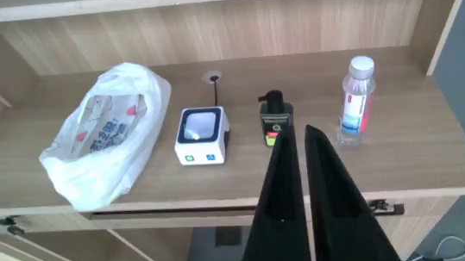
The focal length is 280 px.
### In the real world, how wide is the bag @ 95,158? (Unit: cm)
roughly 32.6 cm

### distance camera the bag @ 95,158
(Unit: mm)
That's 514 mm.

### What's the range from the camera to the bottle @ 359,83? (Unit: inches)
Roughly 18.4 in.

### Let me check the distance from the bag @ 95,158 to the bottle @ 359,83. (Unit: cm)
Roughly 49.0 cm.

